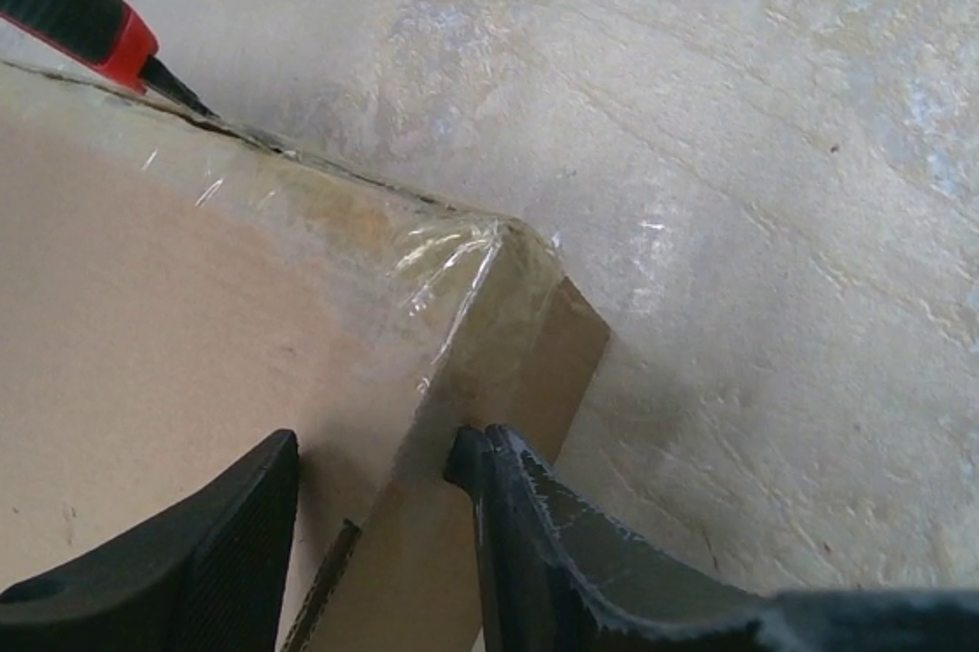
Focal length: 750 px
### If the camera turned away from the box at (163,293) by mistake, from which edge of the view would the box at (163,293) leave, right or left?
A. left B. right
A. left

### To tow the box at (163,293) closer to the centre of the photo, which side of it should the rope be tied to, right or left?
A. left B. right
B. right

